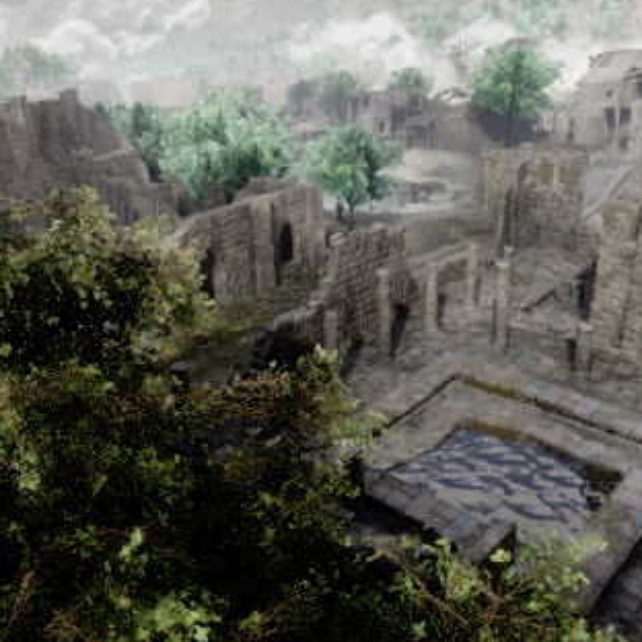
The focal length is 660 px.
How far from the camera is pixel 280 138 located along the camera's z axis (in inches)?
2015

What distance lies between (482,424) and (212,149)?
43.4 m

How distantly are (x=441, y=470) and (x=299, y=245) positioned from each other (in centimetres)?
2523

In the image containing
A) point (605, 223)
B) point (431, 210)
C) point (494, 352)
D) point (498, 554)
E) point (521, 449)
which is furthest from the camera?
point (431, 210)

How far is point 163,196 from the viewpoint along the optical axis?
153 ft

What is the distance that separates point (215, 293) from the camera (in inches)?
1591

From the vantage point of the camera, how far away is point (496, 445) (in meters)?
22.9

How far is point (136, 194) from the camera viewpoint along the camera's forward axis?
4827 centimetres

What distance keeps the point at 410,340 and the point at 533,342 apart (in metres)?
5.39

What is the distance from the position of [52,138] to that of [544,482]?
54.3 m

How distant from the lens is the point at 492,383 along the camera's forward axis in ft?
84.0

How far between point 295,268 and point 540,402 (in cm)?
2327

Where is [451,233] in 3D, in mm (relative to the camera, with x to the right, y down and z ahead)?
(10019, -6796, 50618)

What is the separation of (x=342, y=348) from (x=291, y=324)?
3497mm

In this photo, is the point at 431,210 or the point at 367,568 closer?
the point at 367,568

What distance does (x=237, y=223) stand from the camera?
39614mm

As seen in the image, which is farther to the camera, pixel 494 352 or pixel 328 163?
pixel 328 163

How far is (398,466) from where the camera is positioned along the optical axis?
22139 mm

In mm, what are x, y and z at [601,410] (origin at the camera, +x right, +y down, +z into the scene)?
(9871, 3109, 23524)

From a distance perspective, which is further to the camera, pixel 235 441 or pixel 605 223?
pixel 605 223

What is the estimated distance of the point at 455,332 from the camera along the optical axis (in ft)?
101

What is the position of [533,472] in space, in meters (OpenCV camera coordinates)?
(6.82, 4.81, 21.45)

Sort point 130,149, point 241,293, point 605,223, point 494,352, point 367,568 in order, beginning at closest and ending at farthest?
point 367,568 < point 605,223 < point 494,352 < point 241,293 < point 130,149
